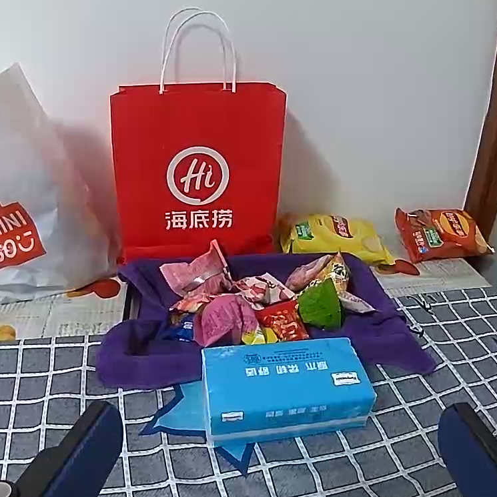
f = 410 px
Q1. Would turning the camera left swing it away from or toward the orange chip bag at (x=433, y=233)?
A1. away from

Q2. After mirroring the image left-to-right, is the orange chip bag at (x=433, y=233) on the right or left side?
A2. left

